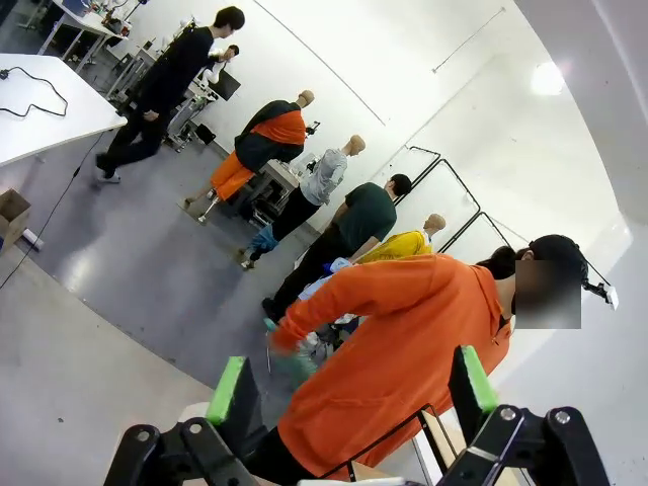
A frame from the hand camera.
Operator: How much distance separates the camera from point [25, 253]? Round it.
Robot: Roughly 1.5m.
Operator: what is distance of point [78, 389] to the camera
Round it.
Robot: Roughly 1.2m.
Operator: Point [416, 173] is less than 3m from camera, true?
Robot: No.
Operator: Taking depth into account, what's the distance between point [176, 287] and point [309, 460]? Round it.
Robot: Roughly 1.9m.
